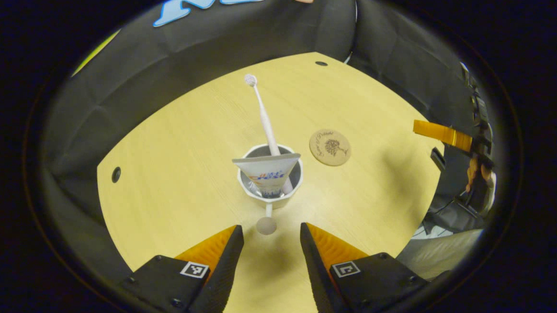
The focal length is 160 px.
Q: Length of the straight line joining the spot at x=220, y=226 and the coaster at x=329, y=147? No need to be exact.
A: Around 315 millimeters.
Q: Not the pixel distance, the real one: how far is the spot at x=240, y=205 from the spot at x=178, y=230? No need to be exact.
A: It comes to 171 millimeters.
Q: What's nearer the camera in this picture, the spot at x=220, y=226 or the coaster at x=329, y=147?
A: The spot at x=220, y=226 is the nearer one.
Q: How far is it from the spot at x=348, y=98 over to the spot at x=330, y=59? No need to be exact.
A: Approximately 377 millimeters.
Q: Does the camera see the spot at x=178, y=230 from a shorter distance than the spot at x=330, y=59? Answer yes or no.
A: Yes.
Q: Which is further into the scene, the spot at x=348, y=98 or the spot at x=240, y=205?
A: The spot at x=348, y=98 is more distant.
